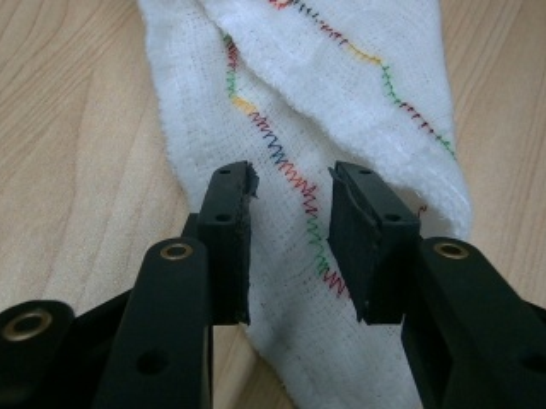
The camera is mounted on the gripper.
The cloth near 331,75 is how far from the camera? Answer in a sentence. In camera coordinates, the cloth near 331,75 has a depth of 0.110 meters.
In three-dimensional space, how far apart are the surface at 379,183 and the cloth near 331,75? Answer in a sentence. In the real scene, the surface at 379,183 and the cloth near 331,75 are separated by 0.041 meters, point to point.
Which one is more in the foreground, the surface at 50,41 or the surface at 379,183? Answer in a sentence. In this photo, of the surface at 50,41 and the surface at 379,183, the one closer to the camera is the surface at 379,183.
